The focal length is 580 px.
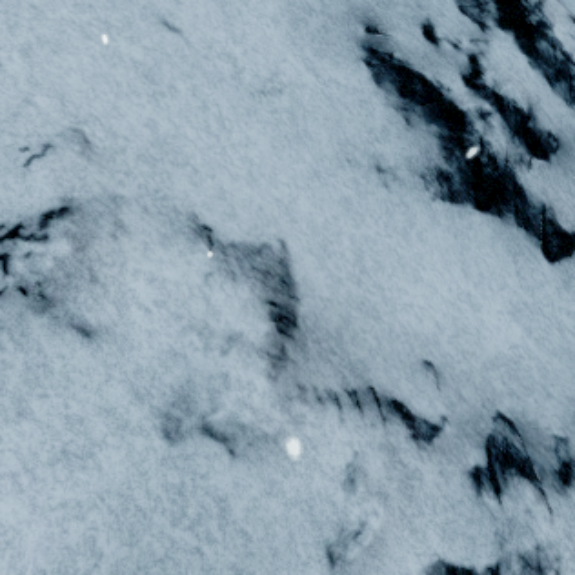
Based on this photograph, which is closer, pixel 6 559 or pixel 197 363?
pixel 6 559

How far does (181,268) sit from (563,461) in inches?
122

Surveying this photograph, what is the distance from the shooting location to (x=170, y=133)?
390 cm

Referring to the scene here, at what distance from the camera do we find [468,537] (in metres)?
3.54

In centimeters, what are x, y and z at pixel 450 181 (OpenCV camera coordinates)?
(143, -95, 521)

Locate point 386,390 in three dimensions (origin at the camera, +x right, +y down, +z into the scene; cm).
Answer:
(64, 67, 384)

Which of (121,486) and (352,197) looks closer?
(121,486)

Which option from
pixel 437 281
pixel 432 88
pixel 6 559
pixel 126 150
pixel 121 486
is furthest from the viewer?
pixel 432 88

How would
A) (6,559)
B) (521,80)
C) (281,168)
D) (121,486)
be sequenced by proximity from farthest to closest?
(521,80)
(281,168)
(121,486)
(6,559)

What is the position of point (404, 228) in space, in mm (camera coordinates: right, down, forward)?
(940, -485, 4749)

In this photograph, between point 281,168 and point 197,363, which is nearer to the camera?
point 197,363

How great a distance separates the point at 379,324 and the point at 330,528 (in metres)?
1.47

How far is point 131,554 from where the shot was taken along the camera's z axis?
2.68 metres

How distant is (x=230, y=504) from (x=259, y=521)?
0.18m

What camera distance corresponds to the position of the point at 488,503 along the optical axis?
12.3 feet

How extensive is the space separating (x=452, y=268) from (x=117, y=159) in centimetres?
280

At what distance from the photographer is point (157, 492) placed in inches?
112

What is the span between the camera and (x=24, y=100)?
343cm

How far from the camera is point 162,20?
4.29m

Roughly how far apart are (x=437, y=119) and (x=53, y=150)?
3.46 metres

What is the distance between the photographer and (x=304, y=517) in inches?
123

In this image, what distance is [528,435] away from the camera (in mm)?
4320

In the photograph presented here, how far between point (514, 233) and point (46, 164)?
403 cm
